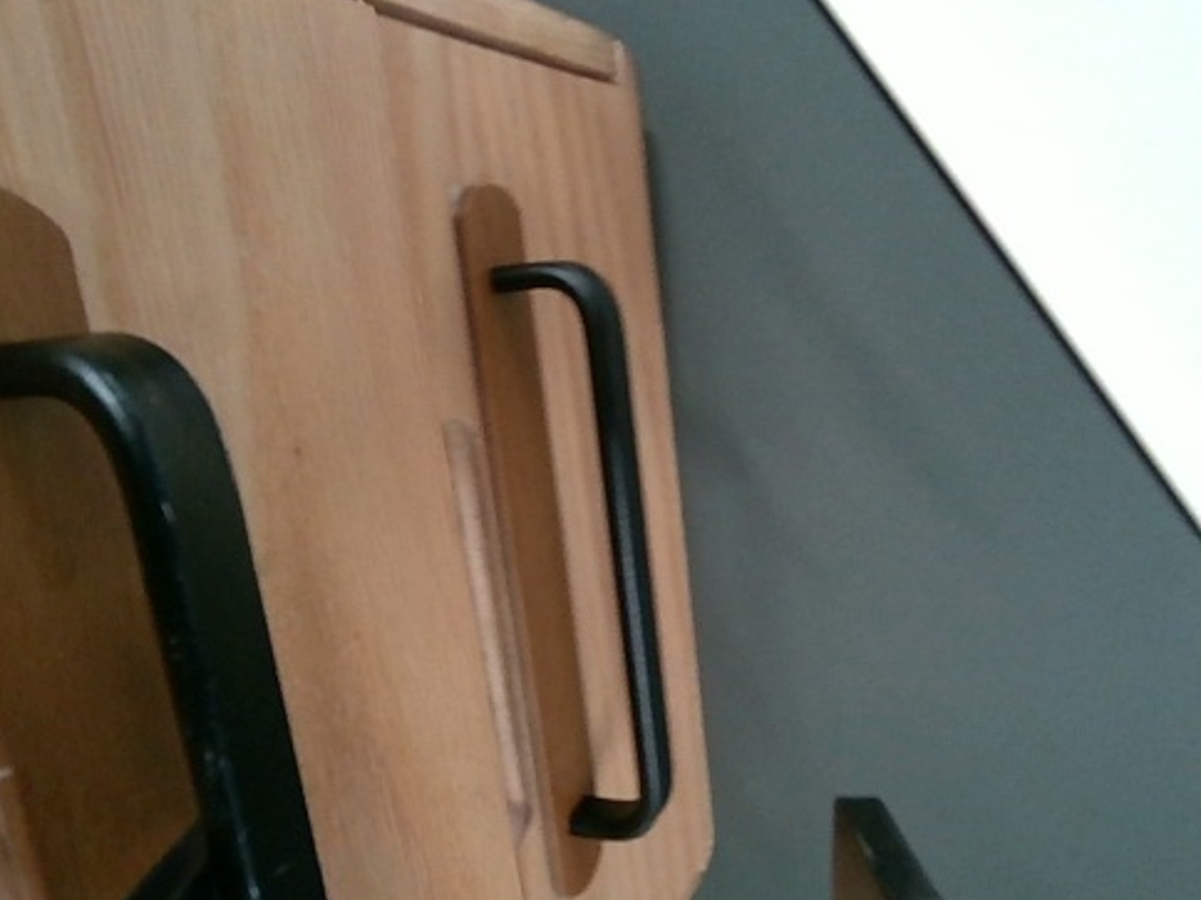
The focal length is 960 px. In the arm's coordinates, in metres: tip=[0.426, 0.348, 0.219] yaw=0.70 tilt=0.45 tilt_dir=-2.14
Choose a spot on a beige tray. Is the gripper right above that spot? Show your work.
Beige tray: at (1135, 189)
Where the gripper would land: (841, 475)
Gap right in the picture ≈ 0.088 m
Gap up in the picture ≈ 0.102 m
Picture right, in the arm's axes = (cos(yaw), sin(yaw)) = (cos(0.70), sin(0.70)) = (0.765, 0.644)
Picture up, in the arm's axes = (-sin(yaw), cos(yaw)) = (-0.644, 0.765)
Move = gap right × picture right + gap up × picture up = 0.088 × (0.765, 0.644) + 0.102 × (-0.644, 0.765) = (0.002, 0.135) m
Target = tip + move = (0.426, 0.348) + (0.002, 0.135) = (0.428, 0.483) m
Distance to move = √(0.002² + 0.135²) = 0.135 m
Lined up (within 0.02 m)? 0.135 ≥ 0.02, so no
